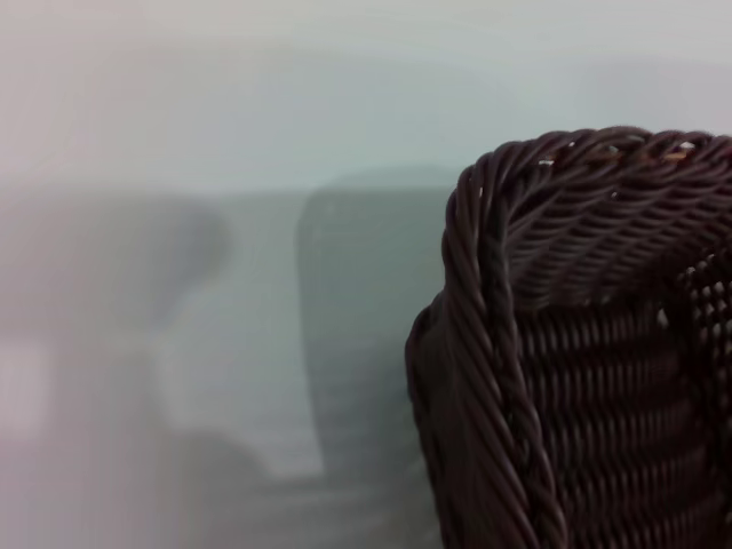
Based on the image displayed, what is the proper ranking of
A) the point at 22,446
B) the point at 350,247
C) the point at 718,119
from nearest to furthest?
the point at 22,446
the point at 350,247
the point at 718,119

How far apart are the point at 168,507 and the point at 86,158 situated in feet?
0.438

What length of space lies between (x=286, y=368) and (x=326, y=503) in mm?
52

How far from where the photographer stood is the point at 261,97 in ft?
0.996

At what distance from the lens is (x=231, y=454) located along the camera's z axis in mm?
252

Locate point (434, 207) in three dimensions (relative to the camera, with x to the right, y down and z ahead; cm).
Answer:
(3.5, -3.2, 31.8)

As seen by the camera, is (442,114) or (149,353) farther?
(442,114)

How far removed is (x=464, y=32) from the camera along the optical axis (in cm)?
35.8

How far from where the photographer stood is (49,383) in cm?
24.0

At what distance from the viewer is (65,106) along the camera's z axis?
0.894ft

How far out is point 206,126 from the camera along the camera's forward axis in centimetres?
29.0

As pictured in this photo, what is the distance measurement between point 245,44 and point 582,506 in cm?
24.2

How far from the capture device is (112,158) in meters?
0.272

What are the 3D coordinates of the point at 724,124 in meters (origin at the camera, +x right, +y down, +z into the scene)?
(0.214, -0.090, 0.412)

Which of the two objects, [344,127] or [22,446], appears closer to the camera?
[22,446]

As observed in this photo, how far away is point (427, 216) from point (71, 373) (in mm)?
161

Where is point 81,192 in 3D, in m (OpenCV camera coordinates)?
(-0.104, -0.032, 0.264)

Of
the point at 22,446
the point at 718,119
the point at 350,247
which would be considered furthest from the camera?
the point at 718,119

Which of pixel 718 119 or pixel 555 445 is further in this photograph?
pixel 718 119

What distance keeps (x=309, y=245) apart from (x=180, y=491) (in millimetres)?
107

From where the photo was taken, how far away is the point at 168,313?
26.0cm

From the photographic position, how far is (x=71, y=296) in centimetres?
25.1

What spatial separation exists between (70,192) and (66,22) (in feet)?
0.247
